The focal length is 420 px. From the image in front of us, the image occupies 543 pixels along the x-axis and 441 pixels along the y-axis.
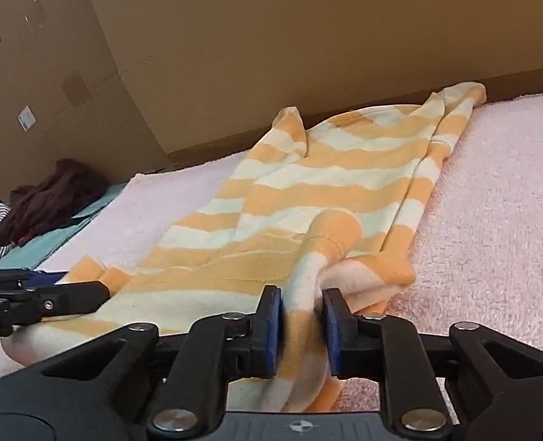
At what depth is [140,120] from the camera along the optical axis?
0.633 meters

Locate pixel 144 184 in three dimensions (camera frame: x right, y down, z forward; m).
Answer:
(-0.180, -0.050, 0.580)

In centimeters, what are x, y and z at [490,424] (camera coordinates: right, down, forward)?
(3.1, 3.0, 5.1)

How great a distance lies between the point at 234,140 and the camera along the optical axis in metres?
0.537

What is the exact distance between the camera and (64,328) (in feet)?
0.661

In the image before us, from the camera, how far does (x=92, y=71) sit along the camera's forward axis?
62.0 centimetres

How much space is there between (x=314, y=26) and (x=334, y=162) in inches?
7.06

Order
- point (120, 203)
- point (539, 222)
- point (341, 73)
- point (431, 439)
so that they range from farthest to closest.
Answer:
point (120, 203) > point (341, 73) > point (539, 222) > point (431, 439)

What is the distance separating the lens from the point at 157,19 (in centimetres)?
47.2

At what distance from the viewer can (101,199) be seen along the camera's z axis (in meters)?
0.705

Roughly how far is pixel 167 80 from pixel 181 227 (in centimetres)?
27.6

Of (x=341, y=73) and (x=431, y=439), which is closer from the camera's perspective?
(x=431, y=439)

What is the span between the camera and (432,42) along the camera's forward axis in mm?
349

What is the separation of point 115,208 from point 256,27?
301 millimetres

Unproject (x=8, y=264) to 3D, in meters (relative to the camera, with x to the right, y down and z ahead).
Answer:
(-0.443, 0.080, 0.611)

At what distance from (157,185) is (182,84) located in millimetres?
136

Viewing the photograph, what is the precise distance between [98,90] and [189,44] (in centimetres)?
25.2

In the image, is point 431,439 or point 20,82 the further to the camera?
point 20,82

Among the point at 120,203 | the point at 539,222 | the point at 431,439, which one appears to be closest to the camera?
the point at 431,439

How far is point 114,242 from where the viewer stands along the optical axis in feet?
1.405

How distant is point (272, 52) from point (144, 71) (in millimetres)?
201

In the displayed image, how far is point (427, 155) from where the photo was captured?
0.262m

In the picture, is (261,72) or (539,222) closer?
(539,222)
